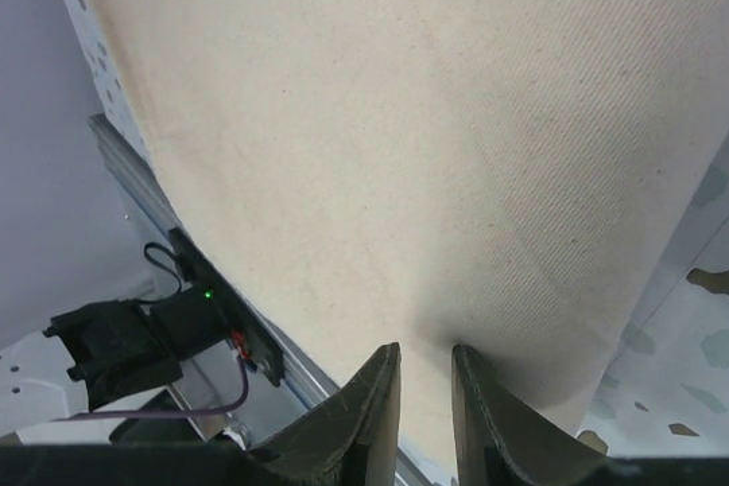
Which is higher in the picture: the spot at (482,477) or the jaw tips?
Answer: the jaw tips
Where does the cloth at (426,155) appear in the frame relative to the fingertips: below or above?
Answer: above
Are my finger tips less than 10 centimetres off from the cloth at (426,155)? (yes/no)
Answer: yes
